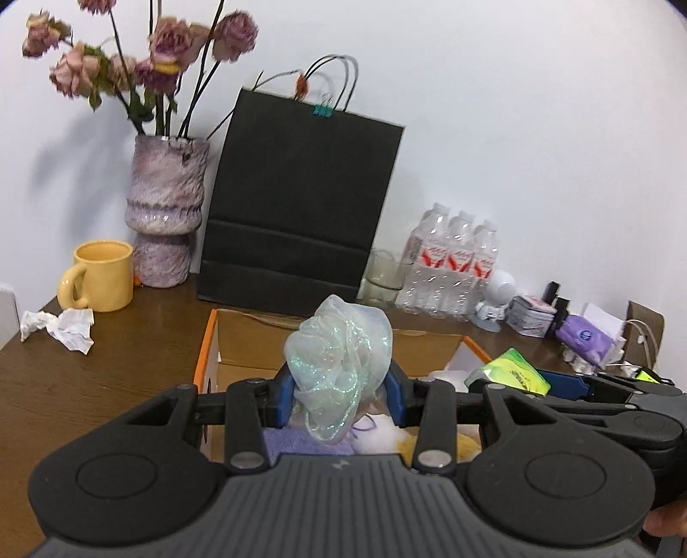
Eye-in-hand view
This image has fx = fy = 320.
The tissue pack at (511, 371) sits twenty centimetres from the camera.
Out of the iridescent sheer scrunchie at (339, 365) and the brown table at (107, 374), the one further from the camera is the brown table.
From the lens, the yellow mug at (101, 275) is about thirty-four centimetres away.
